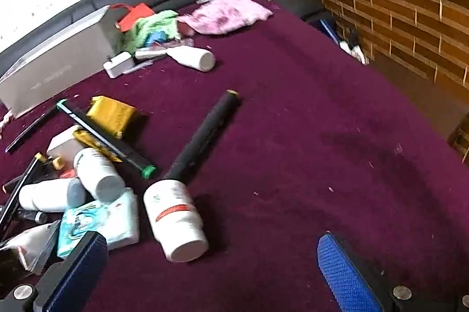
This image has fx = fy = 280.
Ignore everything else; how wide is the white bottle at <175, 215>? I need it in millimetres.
36 mm, roughly.

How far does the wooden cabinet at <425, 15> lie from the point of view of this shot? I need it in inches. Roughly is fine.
Approximately 20 in.

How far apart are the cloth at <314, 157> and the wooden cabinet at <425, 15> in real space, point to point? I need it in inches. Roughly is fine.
I'd say 28 in.

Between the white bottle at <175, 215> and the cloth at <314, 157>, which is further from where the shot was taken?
The cloth, by depth.

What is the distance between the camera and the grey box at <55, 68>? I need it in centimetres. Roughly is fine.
46 cm or so.

